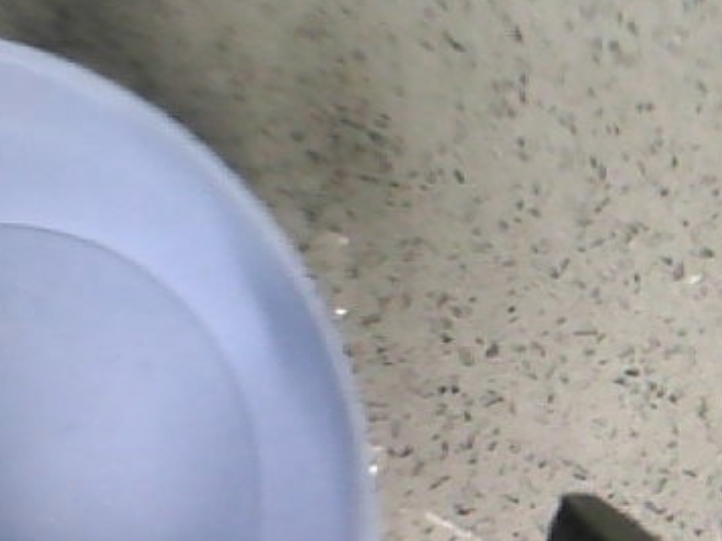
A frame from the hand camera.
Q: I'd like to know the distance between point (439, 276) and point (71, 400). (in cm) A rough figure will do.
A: roughly 8 centimeters
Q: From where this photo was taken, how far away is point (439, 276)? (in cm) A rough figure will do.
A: roughly 21 centimeters
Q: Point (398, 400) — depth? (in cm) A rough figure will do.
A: roughly 21 centimeters
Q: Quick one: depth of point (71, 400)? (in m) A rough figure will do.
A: roughly 0.20 meters
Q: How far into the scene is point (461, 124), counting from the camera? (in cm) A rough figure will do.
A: roughly 22 centimeters
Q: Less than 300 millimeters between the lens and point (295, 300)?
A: yes
